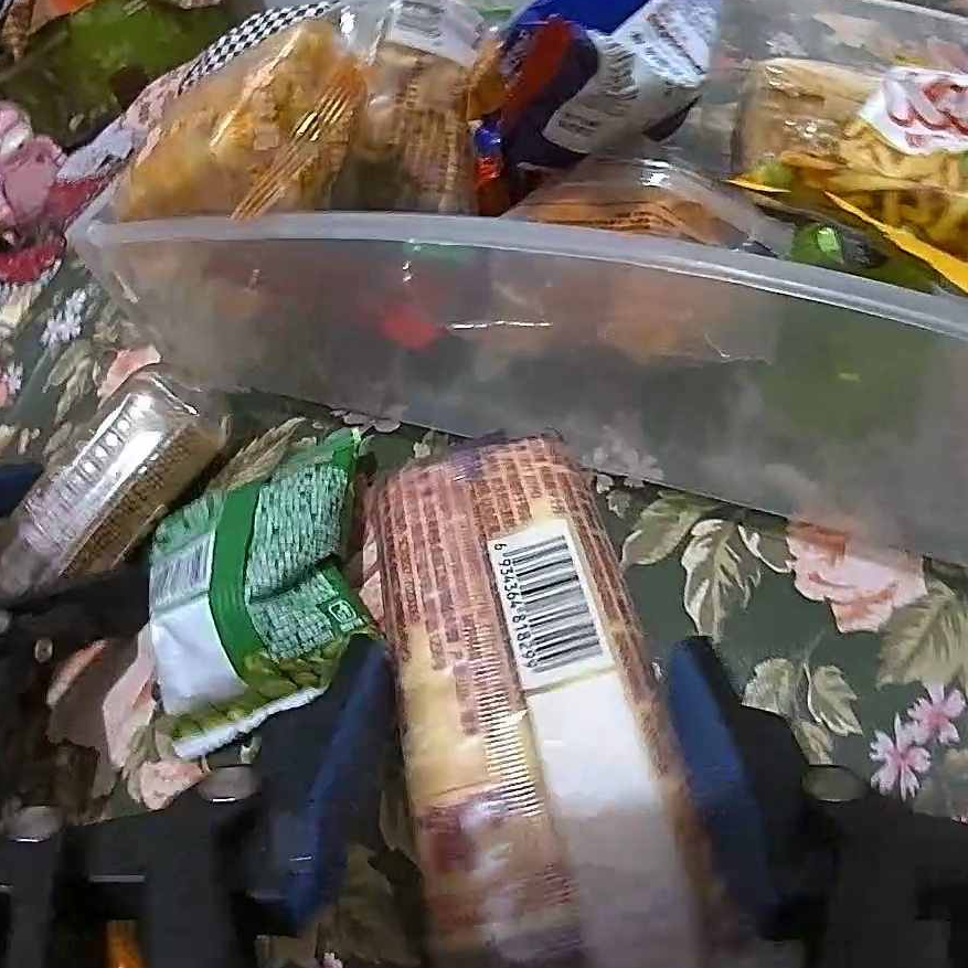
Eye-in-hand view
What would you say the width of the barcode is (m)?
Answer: 0.014 m.
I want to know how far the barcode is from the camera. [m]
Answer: 0.100 m.
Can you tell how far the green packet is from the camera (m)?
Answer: 0.122 m.
